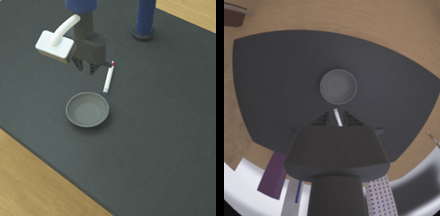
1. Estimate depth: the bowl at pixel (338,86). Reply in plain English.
From where the picture was taken, the bowl at pixel (338,86) is about 334 mm away.
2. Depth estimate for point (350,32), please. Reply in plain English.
Point (350,32) has a depth from the camera of 692 mm.
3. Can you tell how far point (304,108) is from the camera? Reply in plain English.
Point (304,108) appears at a camera distance of 389 mm.
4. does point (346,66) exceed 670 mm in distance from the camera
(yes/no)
No.
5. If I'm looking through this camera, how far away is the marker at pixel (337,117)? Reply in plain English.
The estimated depth of the marker at pixel (337,117) from the camera is 387 mm.
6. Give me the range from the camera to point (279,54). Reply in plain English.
The distance from the camera to point (279,54) comes out to 281 mm.
